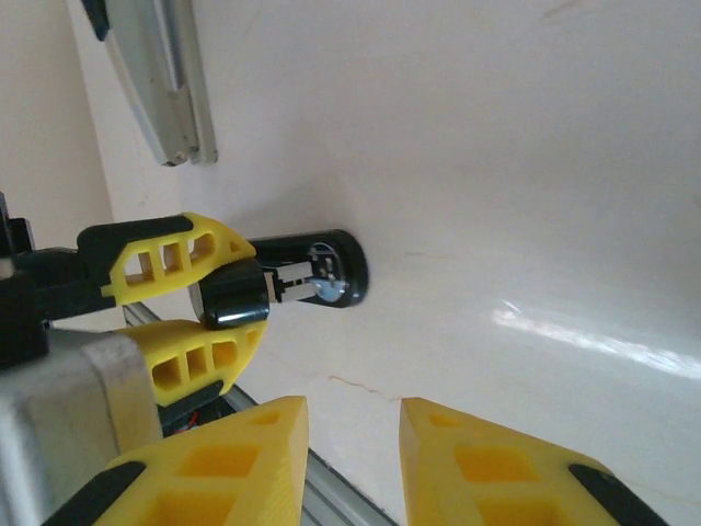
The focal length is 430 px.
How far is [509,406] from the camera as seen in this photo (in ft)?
0.48

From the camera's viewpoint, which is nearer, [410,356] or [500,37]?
[500,37]

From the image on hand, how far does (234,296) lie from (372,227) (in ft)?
0.21

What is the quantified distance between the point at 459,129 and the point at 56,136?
670 mm

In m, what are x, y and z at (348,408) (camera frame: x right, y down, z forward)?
(0.000, 0.078, 0.230)

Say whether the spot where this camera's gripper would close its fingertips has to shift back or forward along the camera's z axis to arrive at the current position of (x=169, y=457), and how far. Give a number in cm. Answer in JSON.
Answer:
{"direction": "back", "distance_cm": 2.9}

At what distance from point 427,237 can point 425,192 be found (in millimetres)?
17

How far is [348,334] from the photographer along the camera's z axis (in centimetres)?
21.5

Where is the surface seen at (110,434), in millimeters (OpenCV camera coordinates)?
(-44, 31, 78)

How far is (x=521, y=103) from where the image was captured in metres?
0.12

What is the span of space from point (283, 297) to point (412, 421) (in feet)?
0.39

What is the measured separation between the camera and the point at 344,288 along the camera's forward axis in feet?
0.63

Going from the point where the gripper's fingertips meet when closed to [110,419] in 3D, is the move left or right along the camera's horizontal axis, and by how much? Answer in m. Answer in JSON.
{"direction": "left", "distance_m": 0.045}

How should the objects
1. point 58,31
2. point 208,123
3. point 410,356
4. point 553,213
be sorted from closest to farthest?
1. point 553,213
2. point 410,356
3. point 208,123
4. point 58,31

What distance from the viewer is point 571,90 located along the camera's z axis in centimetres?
11.0

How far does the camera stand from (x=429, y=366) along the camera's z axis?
17.4cm

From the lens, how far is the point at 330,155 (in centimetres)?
19.5

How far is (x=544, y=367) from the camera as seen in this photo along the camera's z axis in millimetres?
134

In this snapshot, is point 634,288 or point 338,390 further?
point 338,390

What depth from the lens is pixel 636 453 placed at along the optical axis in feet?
0.39

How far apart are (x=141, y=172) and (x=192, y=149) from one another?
0.19 m

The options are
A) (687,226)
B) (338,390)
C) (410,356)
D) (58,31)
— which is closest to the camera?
(687,226)

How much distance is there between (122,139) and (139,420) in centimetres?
48.1

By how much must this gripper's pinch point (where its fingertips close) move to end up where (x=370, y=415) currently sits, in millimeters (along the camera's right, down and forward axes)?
(10, 43, 122)

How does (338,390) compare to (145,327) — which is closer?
(145,327)

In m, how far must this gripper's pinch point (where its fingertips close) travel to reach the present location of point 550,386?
0.07

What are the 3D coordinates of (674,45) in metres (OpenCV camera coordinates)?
(0.071, -0.047, 0.093)
